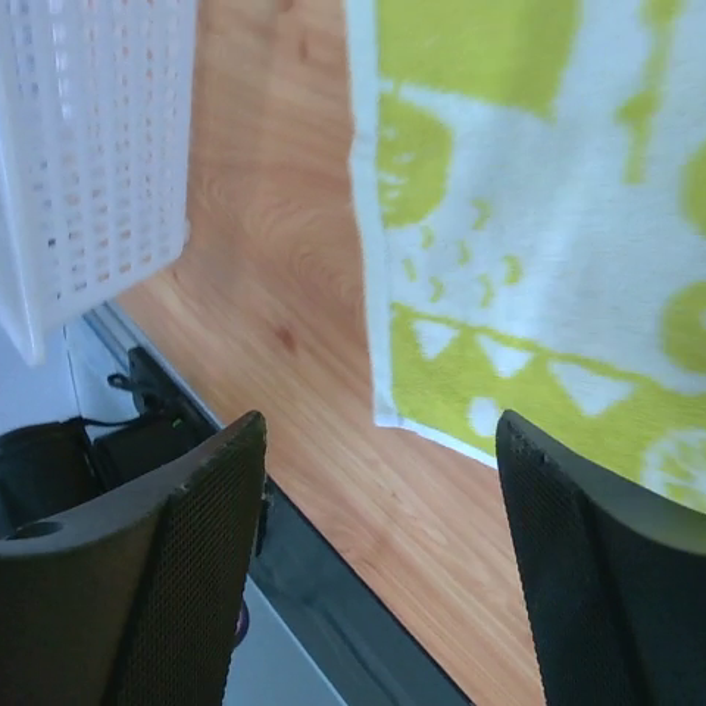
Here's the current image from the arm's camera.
> In the left-right direction, how far is the towel near (609, 191) from the fingers?
a: left by 6.3 cm
b: right by 6.3 cm
b: right by 6.3 cm
> Determine how far the end effector tips are from the white basket near (58, 99).
a: 19.9 cm
b: 35.5 cm
c: 112.5 cm
d: 63.2 cm
a: 19.9 cm
> how far do the fingers have to go forward to get to the towel near (609, 191)
a: 5.5 cm
b: 11.7 cm
a: 5.5 cm
